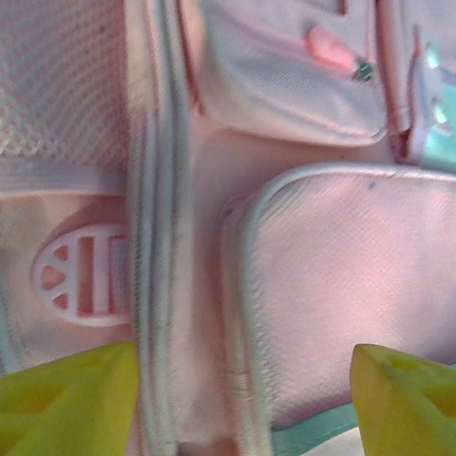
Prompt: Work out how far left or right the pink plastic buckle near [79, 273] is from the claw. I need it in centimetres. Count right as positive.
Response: -5.3

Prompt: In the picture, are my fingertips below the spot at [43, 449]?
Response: no

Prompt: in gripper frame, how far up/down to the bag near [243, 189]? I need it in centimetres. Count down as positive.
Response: -2.1

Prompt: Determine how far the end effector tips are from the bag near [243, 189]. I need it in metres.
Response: 0.070

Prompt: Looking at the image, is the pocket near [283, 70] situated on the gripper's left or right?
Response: right

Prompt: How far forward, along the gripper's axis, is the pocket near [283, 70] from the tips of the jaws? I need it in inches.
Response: 3.3

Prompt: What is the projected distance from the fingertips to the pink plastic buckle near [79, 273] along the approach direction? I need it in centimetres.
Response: 3.1

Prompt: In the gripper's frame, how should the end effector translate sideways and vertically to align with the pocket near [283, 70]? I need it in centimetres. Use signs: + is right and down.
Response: 1.4, -6.2

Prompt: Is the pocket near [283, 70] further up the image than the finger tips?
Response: yes

